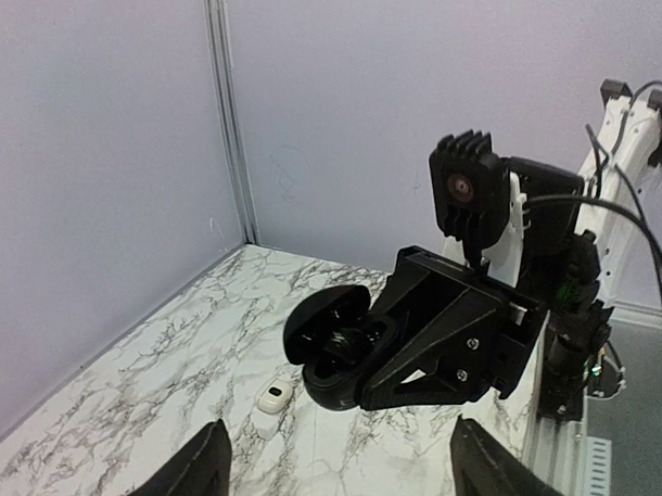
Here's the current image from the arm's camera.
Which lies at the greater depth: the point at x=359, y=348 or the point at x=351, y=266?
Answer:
point at x=351, y=266
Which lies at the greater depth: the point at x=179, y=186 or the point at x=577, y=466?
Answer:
point at x=179, y=186
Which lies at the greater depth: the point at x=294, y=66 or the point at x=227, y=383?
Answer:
point at x=294, y=66
